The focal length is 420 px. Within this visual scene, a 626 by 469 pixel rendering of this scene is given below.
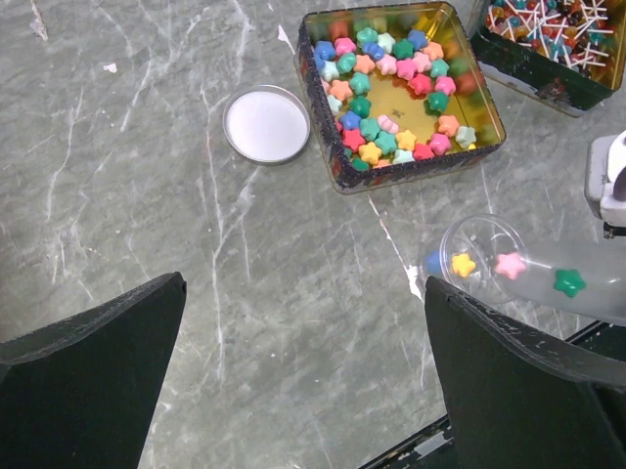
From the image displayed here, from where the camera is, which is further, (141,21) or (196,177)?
(141,21)

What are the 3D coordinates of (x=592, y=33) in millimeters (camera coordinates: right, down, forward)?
(351, -253, 520)

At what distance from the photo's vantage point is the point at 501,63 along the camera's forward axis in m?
0.47

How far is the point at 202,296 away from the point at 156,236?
0.224 feet

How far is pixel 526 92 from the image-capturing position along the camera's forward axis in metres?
0.49

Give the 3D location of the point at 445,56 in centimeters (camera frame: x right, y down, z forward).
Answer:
(14.8, -19.9, 46.8)

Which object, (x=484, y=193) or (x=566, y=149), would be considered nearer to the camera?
(x=484, y=193)

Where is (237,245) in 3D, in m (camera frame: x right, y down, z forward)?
(-0.069, 0.010, 0.388)

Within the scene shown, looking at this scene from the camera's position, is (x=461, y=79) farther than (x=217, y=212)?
Yes

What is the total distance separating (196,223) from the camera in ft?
1.27

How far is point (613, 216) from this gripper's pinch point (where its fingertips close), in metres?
0.16

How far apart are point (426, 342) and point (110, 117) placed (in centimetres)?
36.7

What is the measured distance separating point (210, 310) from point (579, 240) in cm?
39.6

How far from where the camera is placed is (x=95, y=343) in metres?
0.09

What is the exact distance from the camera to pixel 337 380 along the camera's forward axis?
0.37 m

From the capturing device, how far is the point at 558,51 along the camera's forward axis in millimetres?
502

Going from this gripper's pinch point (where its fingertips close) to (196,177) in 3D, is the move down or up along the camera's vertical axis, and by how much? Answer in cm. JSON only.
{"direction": "up", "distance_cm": 7.2}

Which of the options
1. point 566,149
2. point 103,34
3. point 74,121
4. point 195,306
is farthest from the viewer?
point 566,149

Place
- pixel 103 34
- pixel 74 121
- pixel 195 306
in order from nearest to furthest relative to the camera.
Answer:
pixel 195 306, pixel 74 121, pixel 103 34

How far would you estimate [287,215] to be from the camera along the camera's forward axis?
404 millimetres

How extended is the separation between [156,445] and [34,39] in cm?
39.0

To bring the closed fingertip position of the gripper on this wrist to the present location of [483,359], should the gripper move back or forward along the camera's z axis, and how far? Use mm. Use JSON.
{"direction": "back", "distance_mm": 54}

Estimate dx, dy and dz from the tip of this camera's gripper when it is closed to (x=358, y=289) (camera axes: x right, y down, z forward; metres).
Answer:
(0.047, 0.034, 0.248)

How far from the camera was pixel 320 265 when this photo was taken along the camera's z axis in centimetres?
39.7

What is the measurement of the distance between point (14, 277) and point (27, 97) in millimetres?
168

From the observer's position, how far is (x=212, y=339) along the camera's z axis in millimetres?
363

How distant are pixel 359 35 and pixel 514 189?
0.778ft
